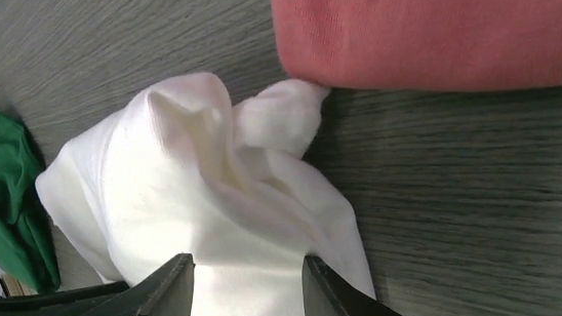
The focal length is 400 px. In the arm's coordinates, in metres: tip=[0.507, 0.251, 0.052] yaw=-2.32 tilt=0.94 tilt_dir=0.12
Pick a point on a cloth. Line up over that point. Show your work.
Cloth: pixel (362, 29)
Spot straight below the gripper: (250, 262)
Offset right in the picture ≈ 0.036 m
Offset up in the picture ≈ 0.077 m
Picture right, in the arm's axes = (cos(yaw), sin(yaw)) = (cos(-2.32), sin(-2.32)) = (-0.681, -0.732)
Picture up, in the arm's axes = (-sin(yaw), cos(yaw)) = (0.732, -0.681)
Move = offset right · picture right + offset up · picture up = 0.036 · (-0.681, -0.732) + 0.077 · (0.732, -0.681) = (0.032, -0.079) m
New position = tip + move = (0.507, 0.251) + (0.032, -0.079) = (0.539, 0.172) m
Length of the move = √(0.032² + (-0.079)²) = 0.085 m
Lined up to begin with (within 0.02 m)? 0.085 ≥ 0.02, so no
